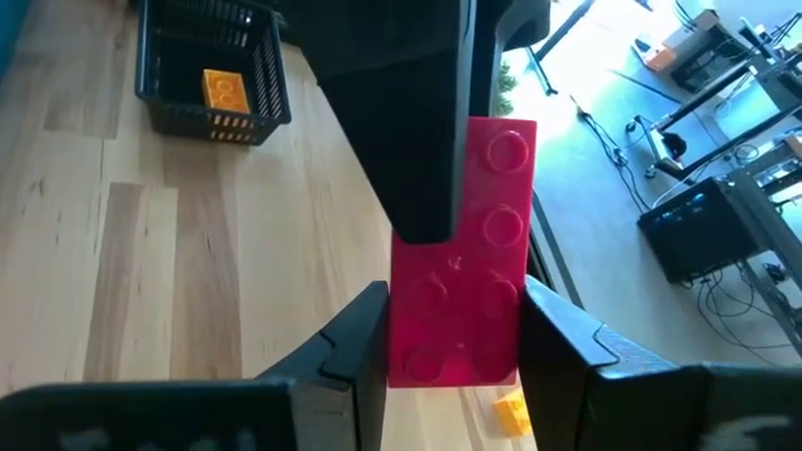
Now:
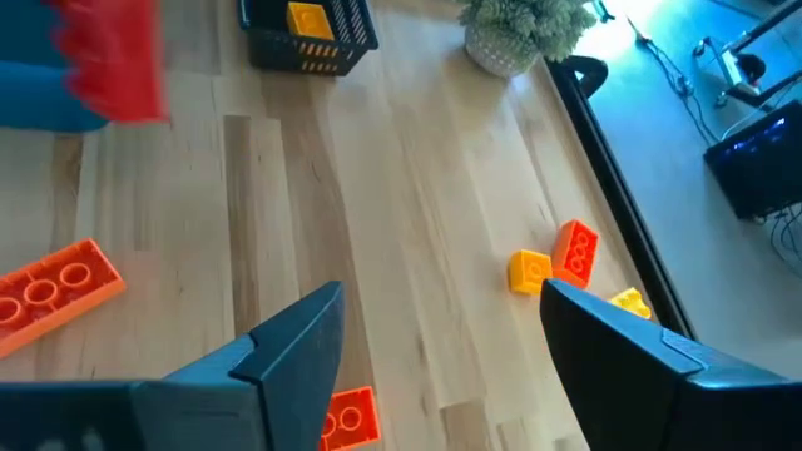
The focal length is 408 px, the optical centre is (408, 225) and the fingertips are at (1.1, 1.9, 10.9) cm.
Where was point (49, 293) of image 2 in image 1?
out of view
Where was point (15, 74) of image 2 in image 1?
out of view
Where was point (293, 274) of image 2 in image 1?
[165, 365]
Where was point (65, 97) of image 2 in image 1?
out of view
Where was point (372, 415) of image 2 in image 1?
out of view
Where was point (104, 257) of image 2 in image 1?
out of view
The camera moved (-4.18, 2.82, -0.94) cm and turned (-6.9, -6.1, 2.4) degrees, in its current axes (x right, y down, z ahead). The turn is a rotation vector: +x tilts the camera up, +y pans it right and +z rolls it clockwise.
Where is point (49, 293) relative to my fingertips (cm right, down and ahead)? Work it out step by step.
Match in image 1: out of view, so can't triangulate
Depth by eye ~ 21.8 cm
Right of the camera ~ -19.5 cm
Down from the camera ~ 3.7 cm
From the fingertips = (right, down, depth) - fingertips = (-19.5, 3.7, 21.8) - (1.1, 1.9, 10.9) = (-20.6, 1.8, 10.9) cm
Would closing now pinch that exact spot? no
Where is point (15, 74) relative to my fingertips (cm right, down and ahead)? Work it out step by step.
Match in image 1: out of view, so can't triangulate
Depth by eye ~ 21.4 cm
Right of the camera ~ -20.9 cm
Down from the camera ~ -8.0 cm
From the fingertips = (right, down, depth) - fingertips = (-20.9, -8.0, 21.4) - (1.1, 1.9, 10.9) = (-22.0, -9.9, 10.5) cm
Would closing now pinch that exact spot? no
